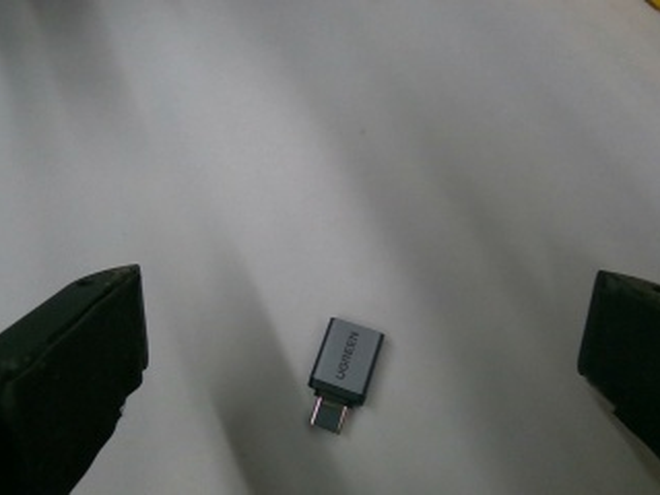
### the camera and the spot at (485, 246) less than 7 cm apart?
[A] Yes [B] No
B

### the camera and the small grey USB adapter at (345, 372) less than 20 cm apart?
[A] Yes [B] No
A

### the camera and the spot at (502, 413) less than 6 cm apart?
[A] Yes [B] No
B

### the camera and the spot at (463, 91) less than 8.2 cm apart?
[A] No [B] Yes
A

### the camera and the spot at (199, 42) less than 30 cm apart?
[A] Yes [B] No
A

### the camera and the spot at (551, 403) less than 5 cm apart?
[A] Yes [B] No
B

